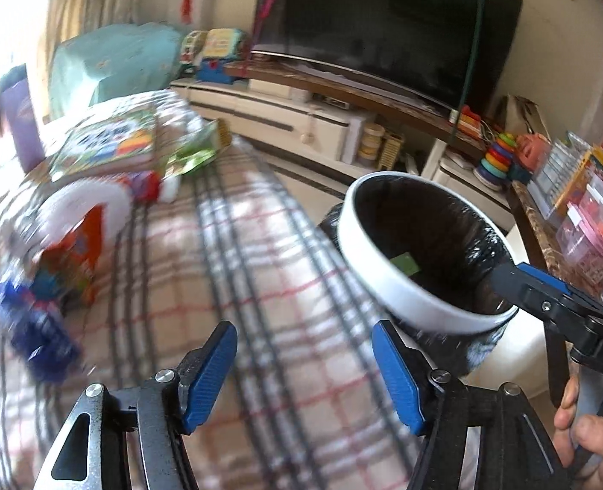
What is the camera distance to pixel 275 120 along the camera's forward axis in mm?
1140

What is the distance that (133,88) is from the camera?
3.670 feet

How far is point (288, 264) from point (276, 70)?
1191 millimetres

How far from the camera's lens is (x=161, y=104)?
410mm

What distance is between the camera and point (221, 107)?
48.28 inches

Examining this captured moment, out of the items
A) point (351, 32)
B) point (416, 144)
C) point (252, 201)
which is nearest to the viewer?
point (252, 201)

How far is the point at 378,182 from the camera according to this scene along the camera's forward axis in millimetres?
280

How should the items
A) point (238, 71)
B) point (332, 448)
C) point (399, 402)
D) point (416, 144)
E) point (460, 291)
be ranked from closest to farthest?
point (399, 402) → point (332, 448) → point (460, 291) → point (238, 71) → point (416, 144)

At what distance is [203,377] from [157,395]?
18 millimetres

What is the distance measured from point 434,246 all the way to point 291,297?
0.231 m

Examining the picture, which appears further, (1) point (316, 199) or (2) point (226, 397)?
(1) point (316, 199)

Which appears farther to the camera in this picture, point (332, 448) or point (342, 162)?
point (342, 162)

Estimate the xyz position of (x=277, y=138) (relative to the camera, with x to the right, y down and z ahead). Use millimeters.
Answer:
(-113, -510, 1192)

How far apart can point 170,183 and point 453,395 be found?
26.7 centimetres

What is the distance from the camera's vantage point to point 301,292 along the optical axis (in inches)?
7.38

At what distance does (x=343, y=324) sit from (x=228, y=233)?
0.382 ft

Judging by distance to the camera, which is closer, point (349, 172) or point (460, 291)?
point (460, 291)

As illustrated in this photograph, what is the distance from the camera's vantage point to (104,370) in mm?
116

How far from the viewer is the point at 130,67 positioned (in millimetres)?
1039

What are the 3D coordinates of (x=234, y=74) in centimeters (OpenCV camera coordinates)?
(-33.5, -86.2, 109.4)

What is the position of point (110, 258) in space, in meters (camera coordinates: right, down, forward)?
(-0.156, 0.009, 0.175)

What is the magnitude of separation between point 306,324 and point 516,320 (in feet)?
2.003

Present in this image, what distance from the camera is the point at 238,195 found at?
24.5 centimetres
